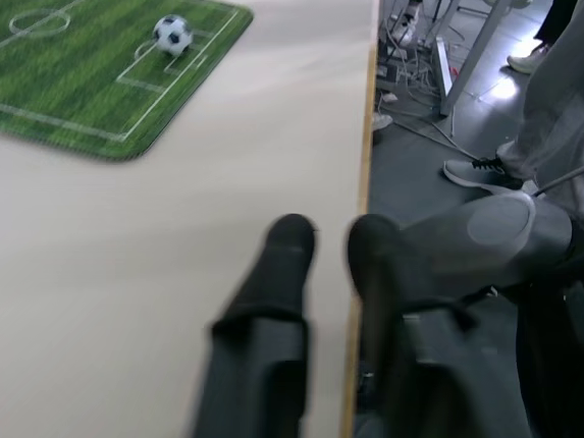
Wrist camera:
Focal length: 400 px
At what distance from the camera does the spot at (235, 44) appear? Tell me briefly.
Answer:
27.3 centimetres or so.
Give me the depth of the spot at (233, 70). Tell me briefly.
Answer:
Somewhere near 25.0 centimetres.
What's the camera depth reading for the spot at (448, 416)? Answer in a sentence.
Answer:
The spot at (448, 416) sits about 6.3 centimetres away.
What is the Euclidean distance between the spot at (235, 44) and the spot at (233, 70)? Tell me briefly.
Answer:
Straight line: 3.5 centimetres.
